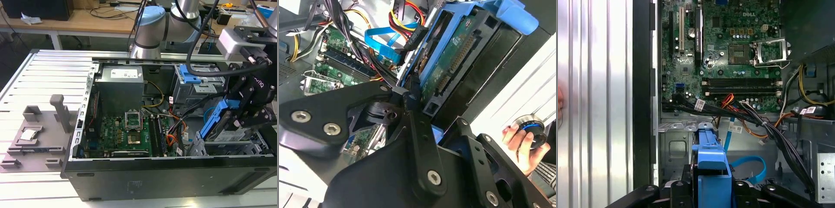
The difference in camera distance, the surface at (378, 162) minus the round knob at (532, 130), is -31.9 cm.
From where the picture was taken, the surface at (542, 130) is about 38.7 cm away.
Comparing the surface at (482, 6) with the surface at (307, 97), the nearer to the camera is the surface at (307, 97).
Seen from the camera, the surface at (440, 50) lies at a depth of 12.7 cm.
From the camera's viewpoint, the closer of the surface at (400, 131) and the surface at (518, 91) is the surface at (400, 131).
